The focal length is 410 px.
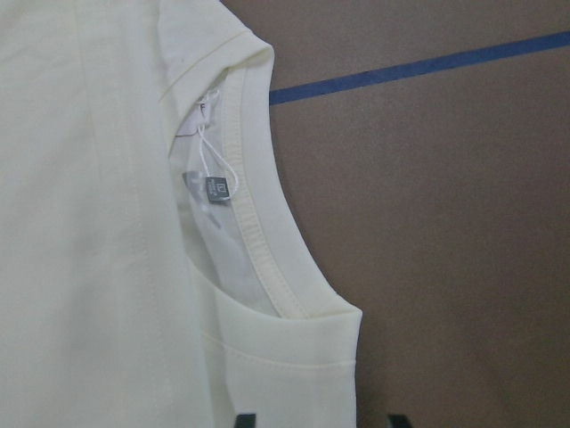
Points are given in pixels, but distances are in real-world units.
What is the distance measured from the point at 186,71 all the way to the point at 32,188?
112 mm

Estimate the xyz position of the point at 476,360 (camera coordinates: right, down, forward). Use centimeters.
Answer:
(8.5, 6.6, 18.3)

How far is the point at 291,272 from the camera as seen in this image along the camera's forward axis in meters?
0.20

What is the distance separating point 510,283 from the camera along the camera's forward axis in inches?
7.66

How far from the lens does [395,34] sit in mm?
257

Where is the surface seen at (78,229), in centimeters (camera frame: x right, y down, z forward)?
(-11.0, 0.9, 21.8)

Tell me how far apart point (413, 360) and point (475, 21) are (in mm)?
207

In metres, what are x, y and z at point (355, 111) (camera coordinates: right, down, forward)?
(0.040, -0.058, 0.237)

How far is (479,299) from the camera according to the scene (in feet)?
0.63

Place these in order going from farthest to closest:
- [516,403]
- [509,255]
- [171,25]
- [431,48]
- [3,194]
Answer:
[171,25], [431,48], [3,194], [509,255], [516,403]

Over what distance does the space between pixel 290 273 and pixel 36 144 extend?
0.548 feet

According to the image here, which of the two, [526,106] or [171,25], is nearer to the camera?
[526,106]

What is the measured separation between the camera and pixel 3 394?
0.620ft

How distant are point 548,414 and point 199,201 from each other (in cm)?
18.7

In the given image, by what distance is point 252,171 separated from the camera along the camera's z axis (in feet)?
0.74

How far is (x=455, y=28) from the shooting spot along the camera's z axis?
10.03 inches

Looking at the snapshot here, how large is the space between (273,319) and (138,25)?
8.48 inches

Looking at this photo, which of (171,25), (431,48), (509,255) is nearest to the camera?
(509,255)

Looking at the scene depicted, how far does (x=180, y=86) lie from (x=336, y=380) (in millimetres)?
186

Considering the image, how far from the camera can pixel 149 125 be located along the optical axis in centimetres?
23.9

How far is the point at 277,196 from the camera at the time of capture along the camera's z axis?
8.62 inches

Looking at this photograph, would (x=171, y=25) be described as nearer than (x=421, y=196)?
No

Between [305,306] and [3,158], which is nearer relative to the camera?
[305,306]
